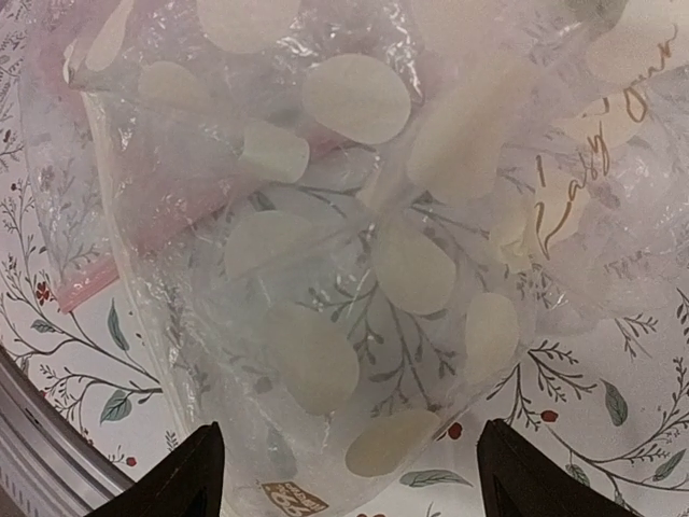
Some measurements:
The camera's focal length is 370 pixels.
Q1. What's the range from the camera to the spot at (x=178, y=473)? Report lengths in centimeters. Roughly is fine.
A1. 7

Q2. Measure how far the spot at (x=141, y=481) and the spot at (x=207, y=293) are from each other. Report lengths in centimeters. Roughly is fine.
A2. 11

Q3. What distance separates the spot at (x=50, y=136) from the camera? Report lengths in centimeters. Roughly is fine.
A3. 19

Q4. Tell me the distance between the camera and the spot at (x=207, y=293). Report lengths in centimeters. Roughly is fine.
A4. 16

Q5. Camera-to-spot at (x=305, y=172) range? Report lengths in centimeters. Roughly is fine.
A5. 16

